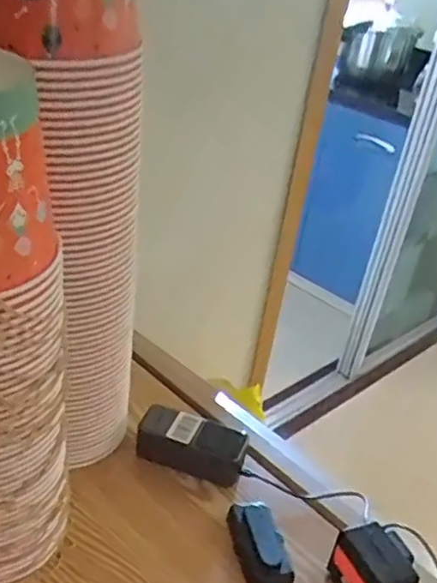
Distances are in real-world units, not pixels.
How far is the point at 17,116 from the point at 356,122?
6.606 ft

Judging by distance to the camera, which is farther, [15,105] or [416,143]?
[416,143]

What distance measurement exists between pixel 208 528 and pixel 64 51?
503 millimetres

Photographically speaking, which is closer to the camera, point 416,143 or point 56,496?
point 56,496

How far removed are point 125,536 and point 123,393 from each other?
6.89 inches

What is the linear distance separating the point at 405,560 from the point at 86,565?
1.059 ft

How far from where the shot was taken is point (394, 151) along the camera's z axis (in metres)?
2.41

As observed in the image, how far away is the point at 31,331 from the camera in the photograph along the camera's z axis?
49.8cm

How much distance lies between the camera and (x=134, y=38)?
0.59 metres

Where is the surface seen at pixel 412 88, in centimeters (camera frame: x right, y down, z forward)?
(69.2, -71.6, 257.4)

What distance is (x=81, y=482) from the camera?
2.499 ft

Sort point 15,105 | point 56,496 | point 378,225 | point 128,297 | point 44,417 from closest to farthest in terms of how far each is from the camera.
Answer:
point 15,105 < point 44,417 < point 56,496 < point 128,297 < point 378,225

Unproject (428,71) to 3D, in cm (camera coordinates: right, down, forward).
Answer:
(72.6, -75.2, 250.2)

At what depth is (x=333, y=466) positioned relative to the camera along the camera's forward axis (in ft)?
8.63

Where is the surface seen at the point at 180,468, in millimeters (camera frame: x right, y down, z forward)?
(-46, 216, 794)

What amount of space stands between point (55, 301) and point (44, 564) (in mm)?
301

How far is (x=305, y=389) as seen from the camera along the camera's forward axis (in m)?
2.16

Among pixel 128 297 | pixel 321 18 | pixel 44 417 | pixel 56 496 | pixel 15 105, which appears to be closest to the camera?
pixel 15 105

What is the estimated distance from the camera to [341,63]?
252.0cm

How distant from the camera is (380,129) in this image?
7.678 ft

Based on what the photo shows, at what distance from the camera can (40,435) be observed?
0.57 meters

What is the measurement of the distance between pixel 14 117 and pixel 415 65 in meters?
2.35

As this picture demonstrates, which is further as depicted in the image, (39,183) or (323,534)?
(323,534)
